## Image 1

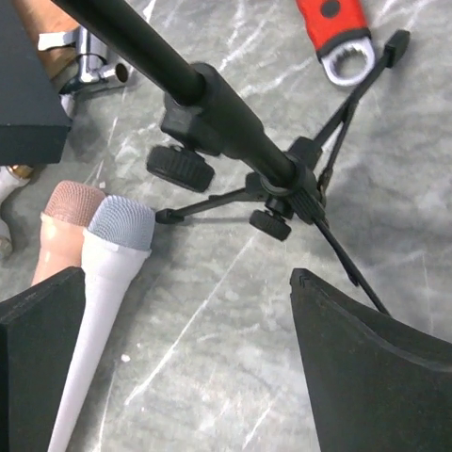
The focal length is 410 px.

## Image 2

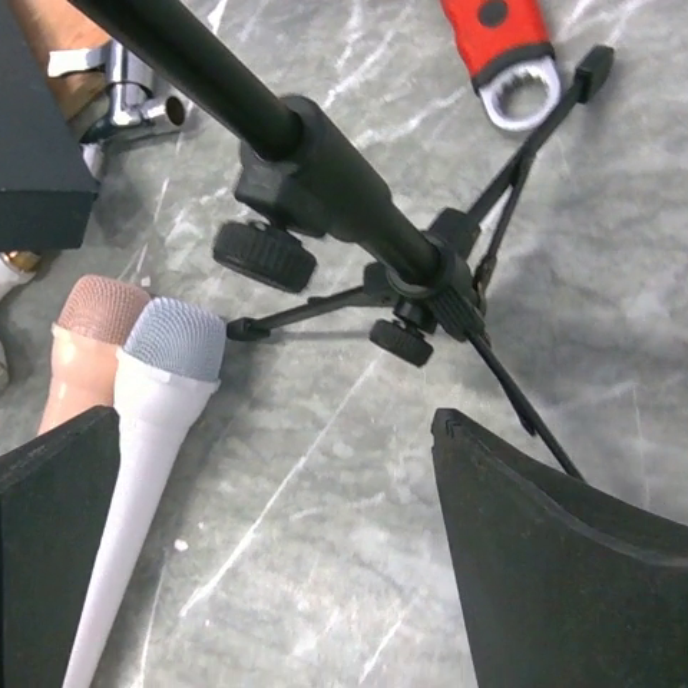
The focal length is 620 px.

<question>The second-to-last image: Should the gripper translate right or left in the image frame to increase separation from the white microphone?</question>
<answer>right</answer>
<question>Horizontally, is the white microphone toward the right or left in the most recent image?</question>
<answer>left</answer>
